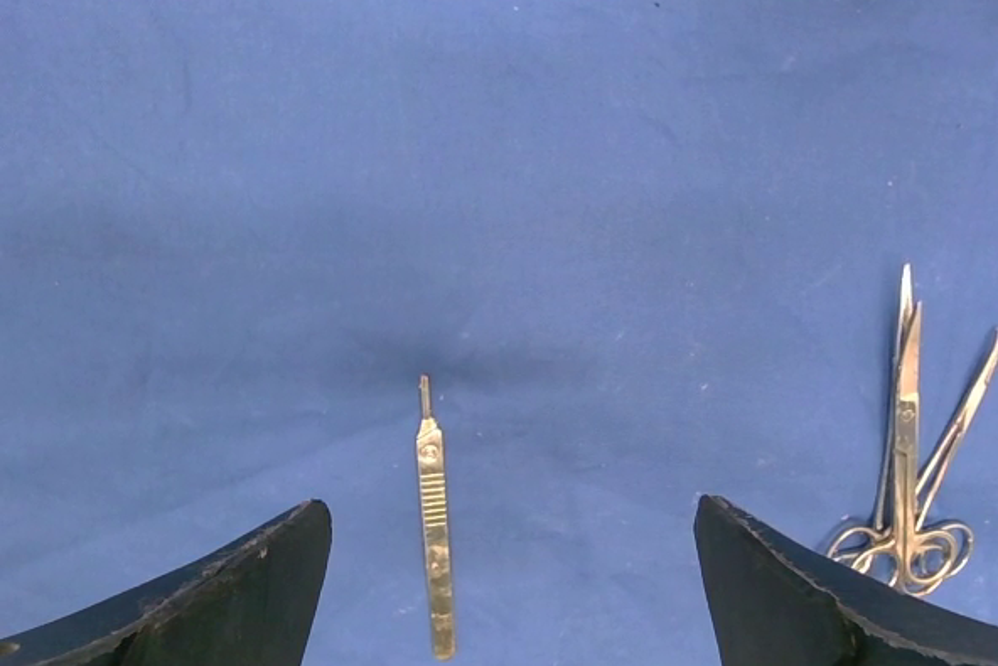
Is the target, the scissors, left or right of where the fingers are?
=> Right
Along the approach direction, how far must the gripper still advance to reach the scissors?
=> 61 millimeters
